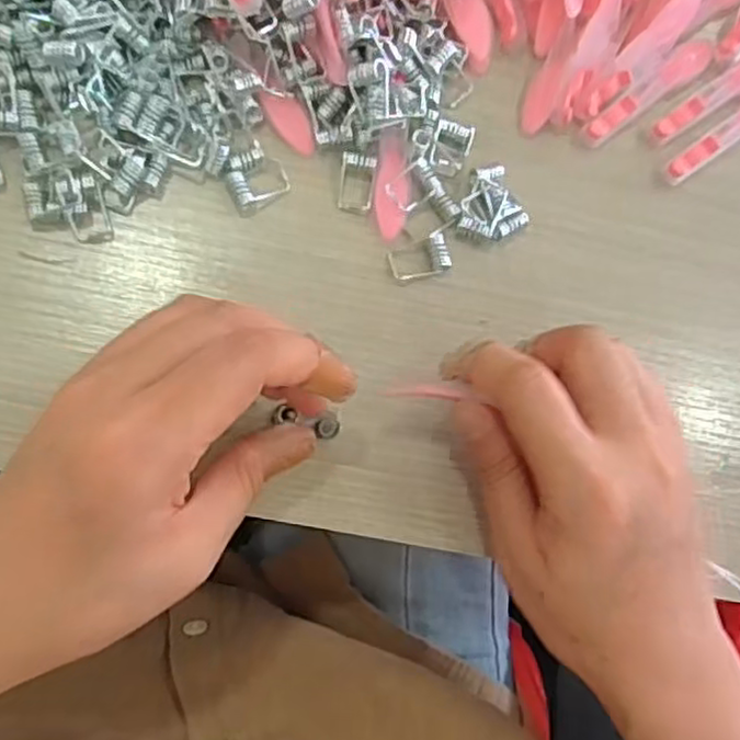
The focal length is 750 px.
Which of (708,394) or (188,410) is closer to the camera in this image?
(188,410)

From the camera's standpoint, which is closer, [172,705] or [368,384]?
[368,384]

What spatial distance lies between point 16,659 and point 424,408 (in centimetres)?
15.6

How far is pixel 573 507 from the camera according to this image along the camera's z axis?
22.5 centimetres

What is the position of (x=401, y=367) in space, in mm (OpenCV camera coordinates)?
(12, 0, 290)

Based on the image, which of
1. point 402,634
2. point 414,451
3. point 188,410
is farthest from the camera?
point 402,634

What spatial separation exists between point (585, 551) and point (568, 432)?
0.122ft

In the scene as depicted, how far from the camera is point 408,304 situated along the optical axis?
295 millimetres

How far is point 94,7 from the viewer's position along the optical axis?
28.6cm

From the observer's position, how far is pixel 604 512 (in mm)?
223

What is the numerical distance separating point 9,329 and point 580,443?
0.205 metres

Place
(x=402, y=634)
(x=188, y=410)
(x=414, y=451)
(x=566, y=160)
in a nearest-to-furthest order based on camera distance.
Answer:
1. (x=188, y=410)
2. (x=414, y=451)
3. (x=566, y=160)
4. (x=402, y=634)

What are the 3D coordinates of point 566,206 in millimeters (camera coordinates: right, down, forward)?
(81, -66, 311)

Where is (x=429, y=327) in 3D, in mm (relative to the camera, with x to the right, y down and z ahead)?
(23, -16, 295)

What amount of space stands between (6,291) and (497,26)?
22.3 cm

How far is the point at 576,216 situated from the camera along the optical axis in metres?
0.310

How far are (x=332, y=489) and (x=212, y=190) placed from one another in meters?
0.125

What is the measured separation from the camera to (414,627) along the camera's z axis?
0.363 metres

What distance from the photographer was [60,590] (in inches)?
7.86

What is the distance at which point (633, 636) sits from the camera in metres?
0.231

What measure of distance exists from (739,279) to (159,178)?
23.9cm

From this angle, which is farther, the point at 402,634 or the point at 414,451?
the point at 402,634

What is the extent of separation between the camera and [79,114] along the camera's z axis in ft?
0.921
